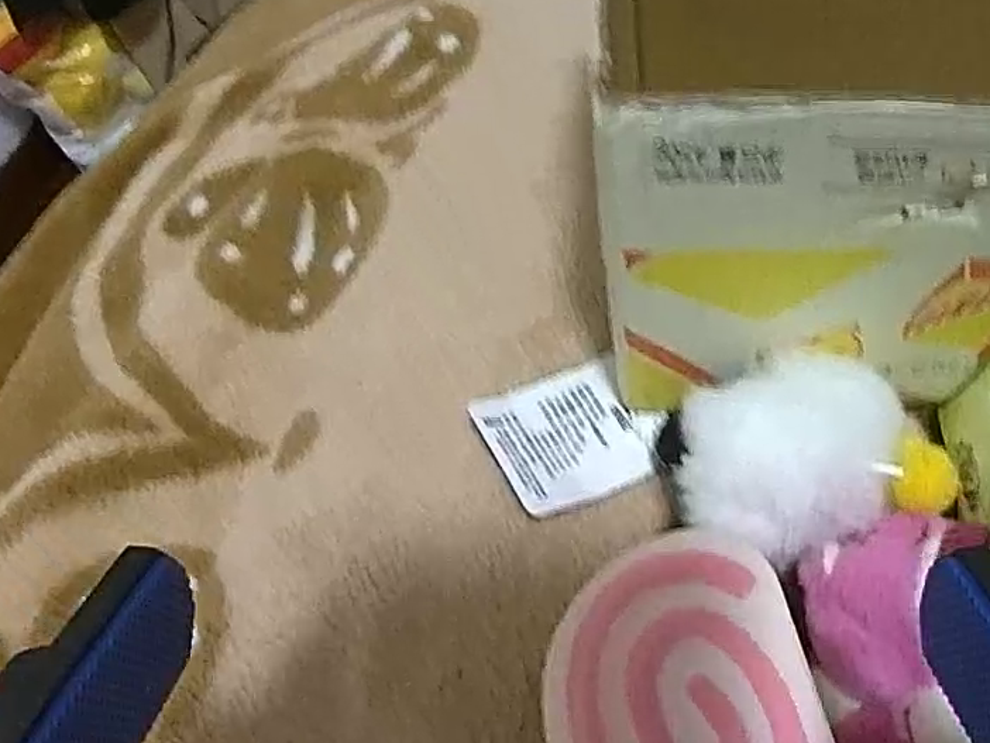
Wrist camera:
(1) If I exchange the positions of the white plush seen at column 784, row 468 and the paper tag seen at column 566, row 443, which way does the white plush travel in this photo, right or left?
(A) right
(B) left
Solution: (B)
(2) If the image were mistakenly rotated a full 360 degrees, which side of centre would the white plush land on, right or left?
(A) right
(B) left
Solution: (A)
